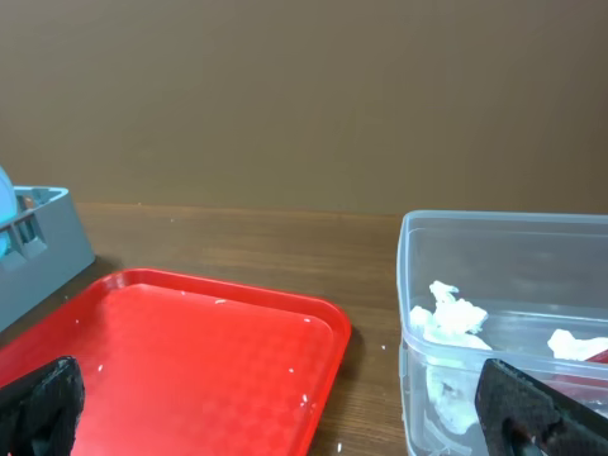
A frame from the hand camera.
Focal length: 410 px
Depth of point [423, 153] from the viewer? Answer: Point [423, 153] lies at roughly 57.1 cm from the camera.
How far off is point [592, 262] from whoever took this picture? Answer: The camera sees point [592, 262] at a depth of 35.3 cm.
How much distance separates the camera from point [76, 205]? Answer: The camera sees point [76, 205] at a depth of 73.3 cm.
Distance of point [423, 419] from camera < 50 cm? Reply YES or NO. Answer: YES
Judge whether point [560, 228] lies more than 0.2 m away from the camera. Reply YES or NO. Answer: YES
